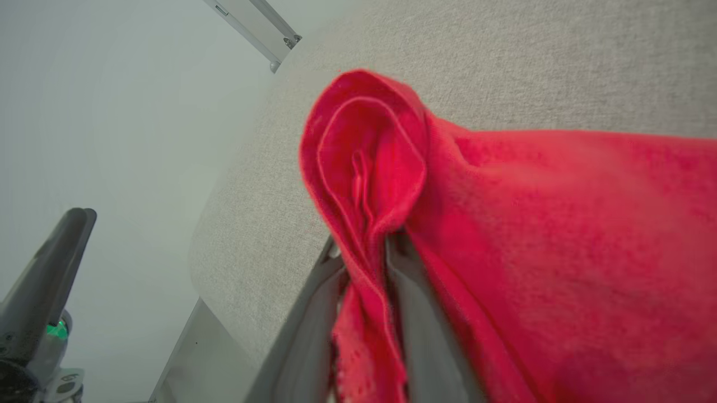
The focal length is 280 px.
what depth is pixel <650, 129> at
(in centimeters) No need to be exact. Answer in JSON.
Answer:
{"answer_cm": 12}
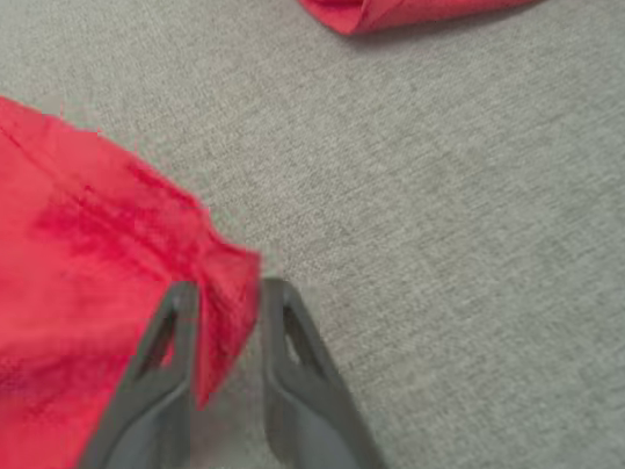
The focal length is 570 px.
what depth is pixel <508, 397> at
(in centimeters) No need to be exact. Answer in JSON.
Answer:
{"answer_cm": 12}
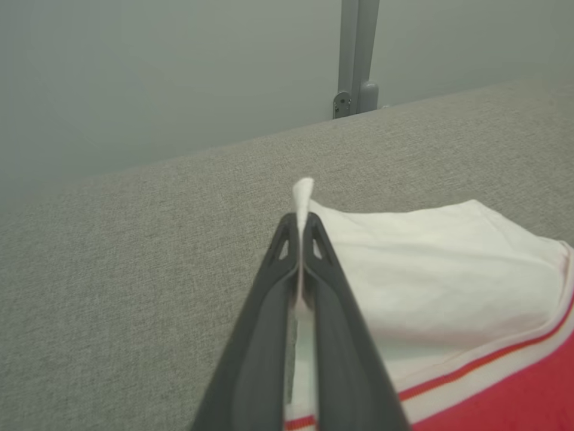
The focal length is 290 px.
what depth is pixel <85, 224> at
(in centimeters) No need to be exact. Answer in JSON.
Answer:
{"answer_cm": 20}
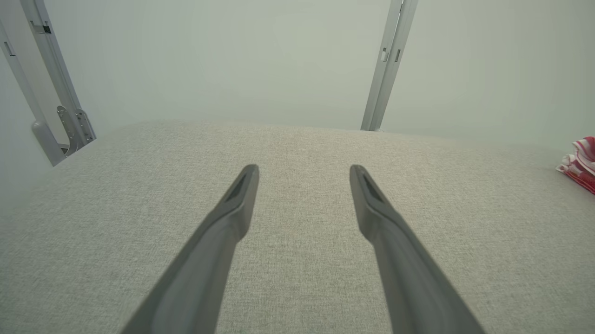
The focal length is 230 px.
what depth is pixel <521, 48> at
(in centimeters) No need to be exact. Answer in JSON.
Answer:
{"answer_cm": 60}
